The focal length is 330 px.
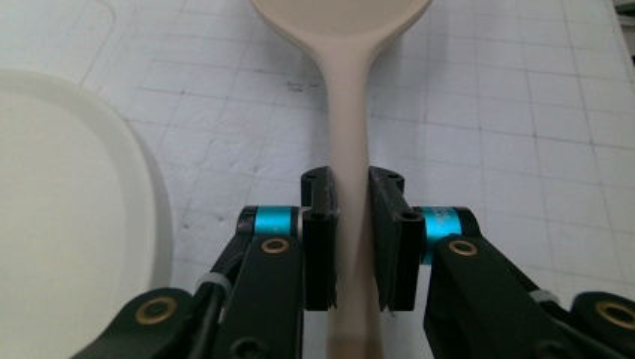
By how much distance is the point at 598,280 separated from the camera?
0.118 meters

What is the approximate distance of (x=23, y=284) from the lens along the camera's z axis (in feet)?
0.377

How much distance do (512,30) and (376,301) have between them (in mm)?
166

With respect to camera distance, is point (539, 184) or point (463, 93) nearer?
point (539, 184)

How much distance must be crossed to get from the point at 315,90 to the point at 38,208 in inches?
4.99

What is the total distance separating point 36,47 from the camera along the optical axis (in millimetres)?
181

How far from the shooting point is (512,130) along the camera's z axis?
14.6cm

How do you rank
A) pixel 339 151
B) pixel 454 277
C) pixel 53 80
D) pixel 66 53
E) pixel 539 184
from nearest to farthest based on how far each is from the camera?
pixel 454 277, pixel 339 151, pixel 539 184, pixel 53 80, pixel 66 53

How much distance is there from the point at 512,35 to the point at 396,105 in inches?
3.15

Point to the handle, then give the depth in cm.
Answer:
(348, 112), 11.2 cm

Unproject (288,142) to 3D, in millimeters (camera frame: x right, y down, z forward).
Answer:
(-13, -17, 148)

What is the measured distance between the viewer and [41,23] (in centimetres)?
19.0

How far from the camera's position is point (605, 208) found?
0.129m

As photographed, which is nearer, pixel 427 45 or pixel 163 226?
pixel 163 226

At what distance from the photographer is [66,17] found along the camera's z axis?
0.191m

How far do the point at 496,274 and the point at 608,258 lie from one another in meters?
0.097

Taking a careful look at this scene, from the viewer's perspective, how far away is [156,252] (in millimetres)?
118

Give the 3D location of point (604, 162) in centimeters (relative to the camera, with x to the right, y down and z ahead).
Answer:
(12.2, -0.7, 13.8)
